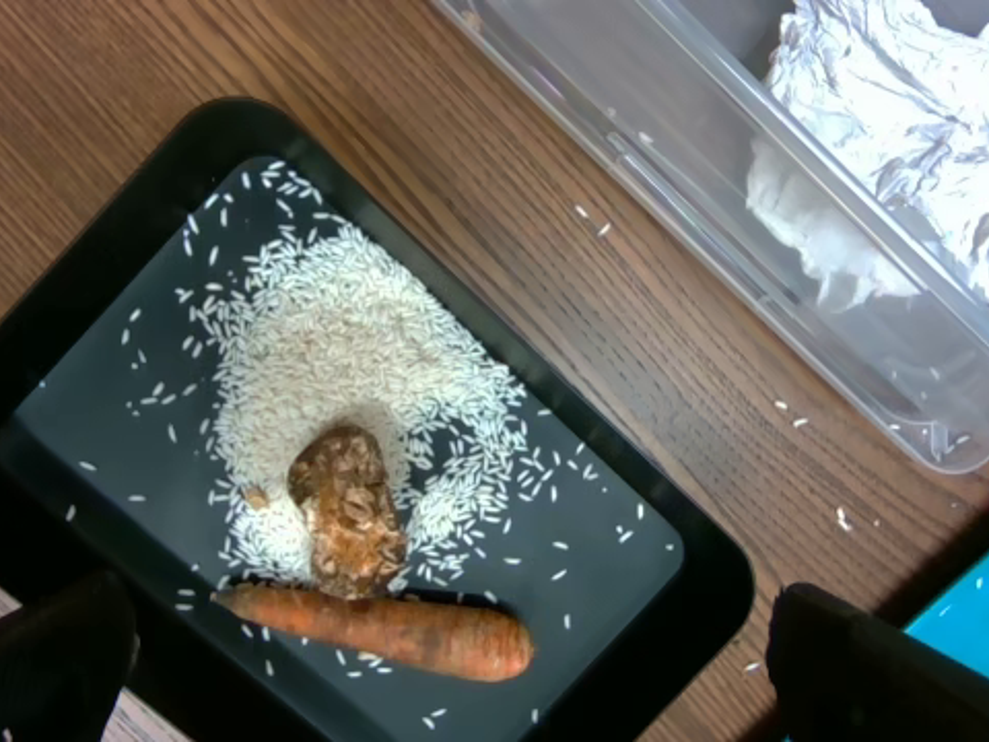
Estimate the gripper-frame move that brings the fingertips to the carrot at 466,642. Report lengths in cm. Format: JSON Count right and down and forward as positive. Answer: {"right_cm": 0.6, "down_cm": 13.4, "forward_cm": 11.5}
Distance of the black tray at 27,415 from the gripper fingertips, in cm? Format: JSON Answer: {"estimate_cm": 23.5}
